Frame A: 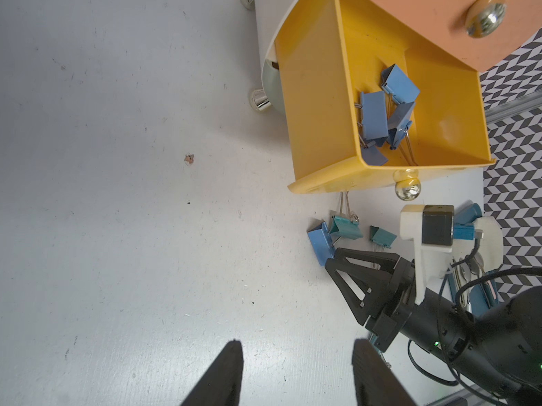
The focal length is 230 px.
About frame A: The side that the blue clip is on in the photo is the right.
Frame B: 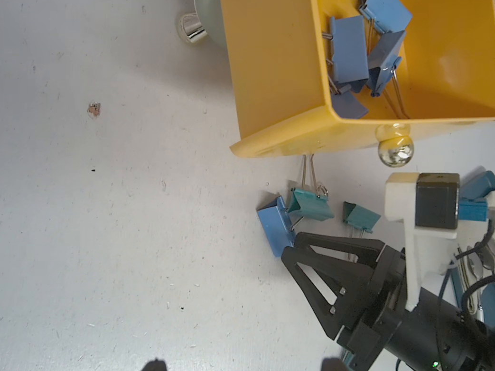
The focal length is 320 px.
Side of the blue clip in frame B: right.
